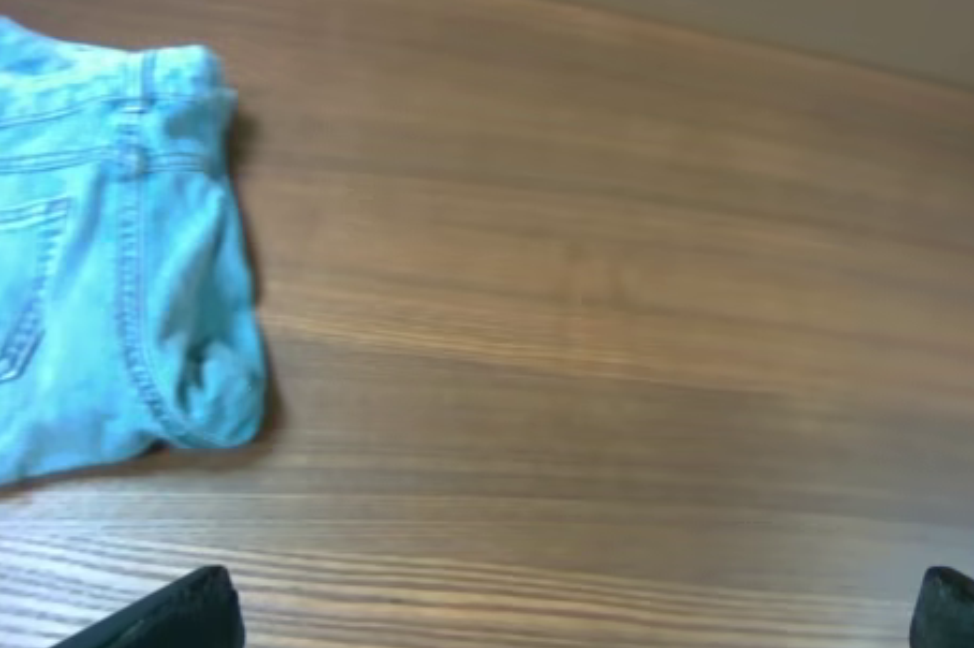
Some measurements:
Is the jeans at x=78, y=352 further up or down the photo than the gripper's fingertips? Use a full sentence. In the photo, the jeans at x=78, y=352 appears further up.
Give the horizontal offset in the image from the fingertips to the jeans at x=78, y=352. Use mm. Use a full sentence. The lateral move that lines the hand up with the jeans at x=78, y=352 is 229 mm left.
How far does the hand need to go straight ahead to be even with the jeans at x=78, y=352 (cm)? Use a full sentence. Along the tool axis, the jeans at x=78, y=352 sits beyond the tool tip by 21.1 cm.
